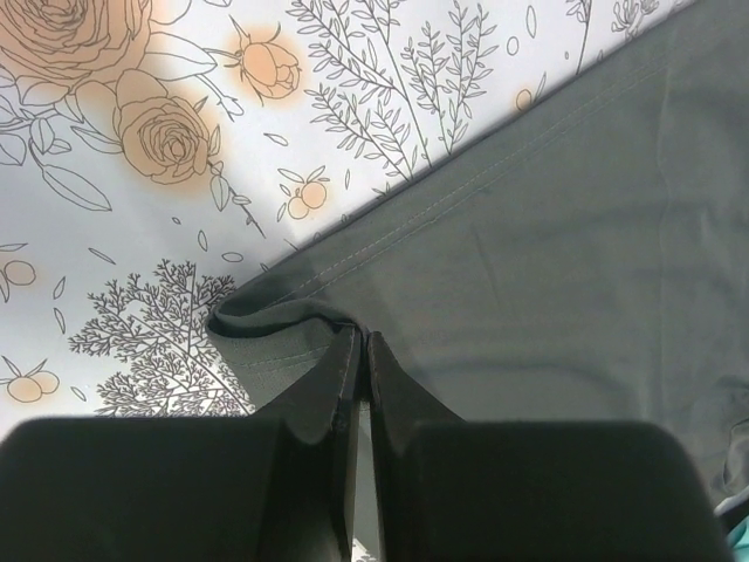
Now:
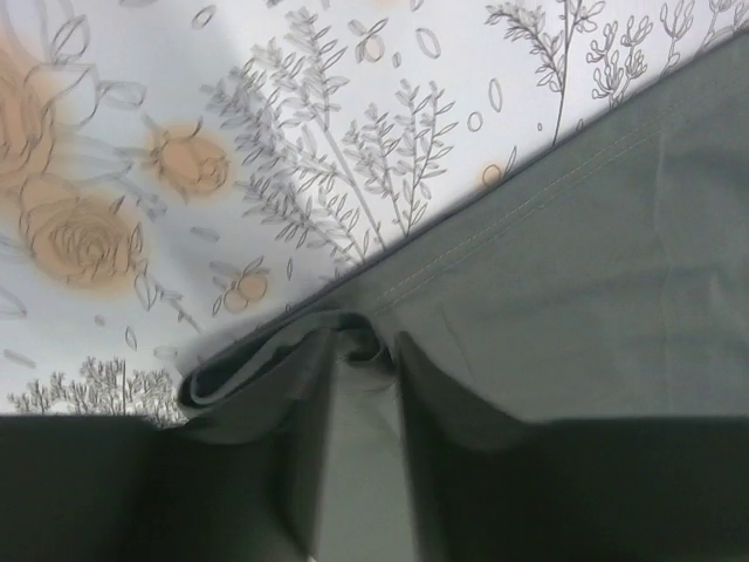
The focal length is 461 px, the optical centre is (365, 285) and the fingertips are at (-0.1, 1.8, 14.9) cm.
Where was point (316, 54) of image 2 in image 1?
out of view
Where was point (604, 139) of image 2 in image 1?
[619, 71]
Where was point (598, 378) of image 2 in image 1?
[603, 308]
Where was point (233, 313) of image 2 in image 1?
[295, 220]
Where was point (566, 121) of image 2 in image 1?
[588, 51]
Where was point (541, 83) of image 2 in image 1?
[569, 13]
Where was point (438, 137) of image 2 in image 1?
[481, 58]
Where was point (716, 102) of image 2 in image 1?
[715, 42]
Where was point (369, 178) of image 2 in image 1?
[420, 94]
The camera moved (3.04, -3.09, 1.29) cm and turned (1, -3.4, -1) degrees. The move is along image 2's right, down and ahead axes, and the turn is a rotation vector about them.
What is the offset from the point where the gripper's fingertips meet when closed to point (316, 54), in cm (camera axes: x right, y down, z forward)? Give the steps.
In image 1: out of view, so can't triangulate
Estimated depth ~ 13.4 cm
Right of the camera = (x - centre x) * depth / focal length = (316 - 365) * 13.4 / 461 = -1.4 cm
Down from the camera = (y - centre y) * depth / focal length = (54 - 285) * 13.4 / 461 = -6.7 cm
Offset = (right, down, depth) - fingertips = (-1.4, -6.7, 13.4) - (-0.1, 1.8, 14.9) = (-1.3, -8.5, -1.5) cm
Between the fingers? no
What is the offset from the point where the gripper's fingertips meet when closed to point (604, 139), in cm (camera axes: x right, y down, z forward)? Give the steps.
In image 1: (619, 71)
Lens distortion: small
Corrected for the turn = (619, 71) rotated by (-1, 3.4, 1) degrees = (657, 78)
Parallax in y = 78 - 139 = -61 px
Pixels from centre = 78 - 285 = -207 px
Depth = (focal length * move down - pixels from centre * move ahead) / parallax = (461 * (-3.09) - (-207) * 1.29) / (-61) = (-1424.49 - (-267.03)) / (-61) = -1157.46 / (-61) = 19.0 cm
Right of the camera = (x - centre x) * depth / focal length = (604 - 365) * 19.0 / 461 = 9.9 cm
Down from the camera = (y - centre y) * depth / focal length = (139 - 285) * 19.0 / 461 = -6.0 cm
Offset = (right, down, depth) - fingertips = (9.9, -6.0, 19.0) - (-0.1, 1.8, 14.9) = (10.0, -7.8, 4.1) cm
Between the fingers? no
